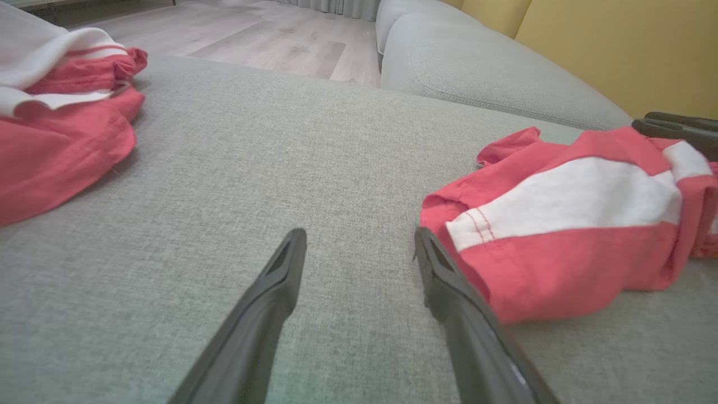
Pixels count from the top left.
<question>Please give distance of the garment seen at (560, 235) from pixel (230, 36). Tell me briefly.</question>
<answer>The vector from the garment seen at (560, 235) to pixel (230, 36) has a length of 84.8 inches.</answer>
<question>camera to pixel (247, 366) distance pls
Tell me briefly.</question>
<answer>Pixel (247, 366) appears at a camera distance of 2.4 inches.</answer>
<question>How far does the garment seen at (560, 235) lie from the point of view of this shot? Tell me briefly.</question>
<answer>The range from the camera to the garment seen at (560, 235) is 4.6 inches.</answer>
<question>Find the distance between pixel (55, 169) and the camera. Tell me briefly.</question>
<answer>Pixel (55, 169) is at a depth of 5.2 inches.</answer>
<question>Need to know how much deeper pixel (101, 14) is than pixel (248, 179). Tell me briefly.</question>
<answer>Seen from the camera, pixel (101, 14) lies further off than pixel (248, 179) by about 58.6 inches.</answer>
<question>So how far away from us is pixel (230, 36) in this picture? Tell me briefly.</question>
<answer>Pixel (230, 36) has a depth from the camera of 67.0 inches.</answer>
<question>Which has the larger distance to the camera, pixel (556, 192) or pixel (599, 81)? Tell me briefly.</question>
<answer>From the camera's viewpoint, the farther of pixel (556, 192) and pixel (599, 81) is pixel (599, 81).</answer>
